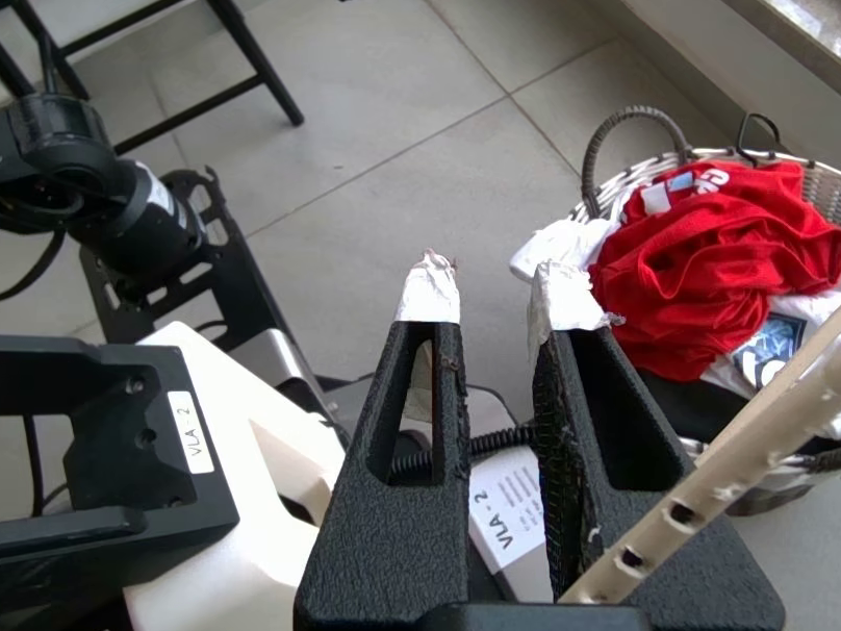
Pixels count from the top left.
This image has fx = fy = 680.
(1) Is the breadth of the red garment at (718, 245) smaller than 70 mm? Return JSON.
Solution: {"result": false}
